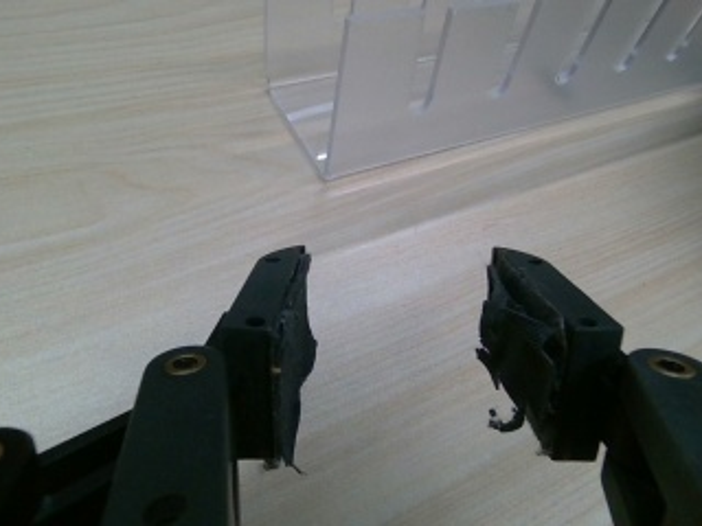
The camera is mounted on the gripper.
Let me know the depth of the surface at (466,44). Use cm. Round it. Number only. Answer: 16
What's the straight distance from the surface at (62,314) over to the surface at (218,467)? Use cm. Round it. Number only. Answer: 12
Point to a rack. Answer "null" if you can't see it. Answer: (466,75)
